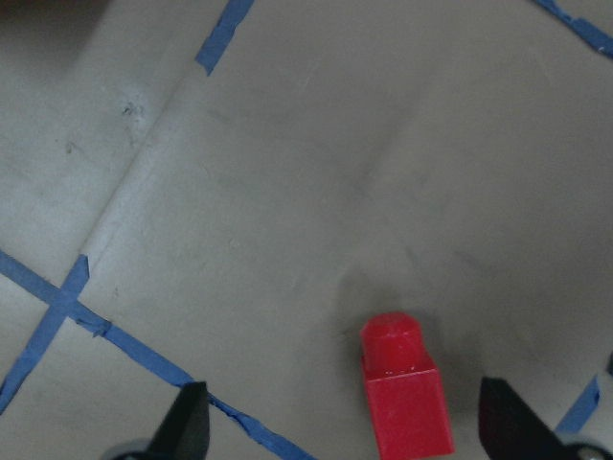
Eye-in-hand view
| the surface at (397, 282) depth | 21.2 centimeters. |
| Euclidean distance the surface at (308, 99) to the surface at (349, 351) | 12.1 centimeters. |
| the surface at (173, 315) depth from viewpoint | 21.9 centimeters. |
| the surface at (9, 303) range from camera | 22.3 centimeters. |
